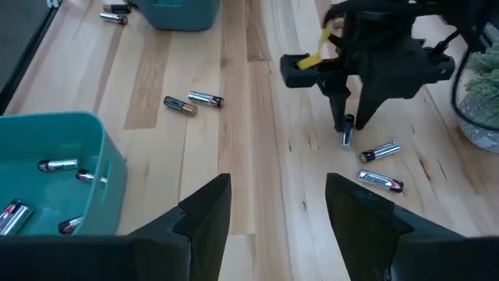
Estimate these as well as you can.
If pixel rows were numbered from the bottom of the photo upward, which of the silver-and-black battery at column 66, row 164 or the dark battery at column 172, row 102 would sit on a higher-numbered row?
the dark battery
Which vertical rule-of-thirds line is the silver-and-black battery at column 66, row 164 farther from: left or right?
right
In pixel coordinates with the origin at the top-left and y increasing downward, which has the larger y value: the dark battery at column 172, row 102 or the silver-and-black battery at column 66, row 164?
the silver-and-black battery
Knock the dark battery at column 172, row 102 into the silver-and-black battery at column 66, row 164: which way does the silver-and-black battery at column 66, row 164 go on camera, left or right?
left
Suppose the dark battery at column 172, row 102 stays put and the gripper edges left from the camera's view. Does the gap between them shrink?
yes
